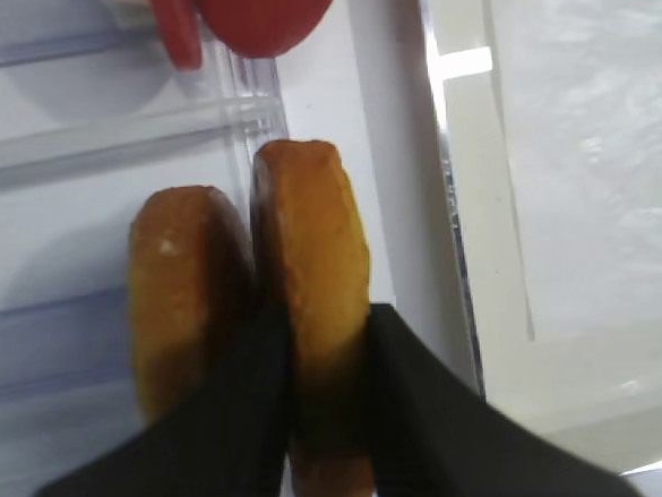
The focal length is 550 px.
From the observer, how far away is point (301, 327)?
0.104 m

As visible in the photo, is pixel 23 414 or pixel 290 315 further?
pixel 23 414

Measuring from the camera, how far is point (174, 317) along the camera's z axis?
119 mm

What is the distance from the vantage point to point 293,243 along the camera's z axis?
4.06 inches

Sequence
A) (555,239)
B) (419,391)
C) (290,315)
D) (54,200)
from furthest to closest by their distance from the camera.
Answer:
(555,239), (54,200), (290,315), (419,391)

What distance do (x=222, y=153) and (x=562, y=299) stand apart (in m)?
0.150

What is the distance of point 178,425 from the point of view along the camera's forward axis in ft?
0.241

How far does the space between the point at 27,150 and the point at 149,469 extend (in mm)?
180

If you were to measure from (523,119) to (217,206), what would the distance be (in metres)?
0.138

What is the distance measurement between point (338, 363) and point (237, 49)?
0.394 feet

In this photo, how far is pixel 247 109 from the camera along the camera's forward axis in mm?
210

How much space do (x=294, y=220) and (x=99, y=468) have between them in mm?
54

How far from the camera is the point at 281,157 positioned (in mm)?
114

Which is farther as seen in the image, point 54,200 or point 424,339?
point 424,339

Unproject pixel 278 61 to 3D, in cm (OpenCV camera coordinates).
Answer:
(-2.0, -7.2, 20.9)

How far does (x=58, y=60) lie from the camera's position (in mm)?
200

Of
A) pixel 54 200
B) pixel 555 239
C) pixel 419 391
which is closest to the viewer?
pixel 419 391

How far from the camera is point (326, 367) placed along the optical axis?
104mm

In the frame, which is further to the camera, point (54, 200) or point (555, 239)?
point (555, 239)

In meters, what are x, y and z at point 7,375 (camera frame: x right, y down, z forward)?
(-0.123, 0.048, 0.215)

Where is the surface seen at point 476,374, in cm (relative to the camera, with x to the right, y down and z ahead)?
(6.0, 5.1, 23.4)

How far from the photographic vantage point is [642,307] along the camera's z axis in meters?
0.237

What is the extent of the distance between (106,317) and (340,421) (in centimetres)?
13.9
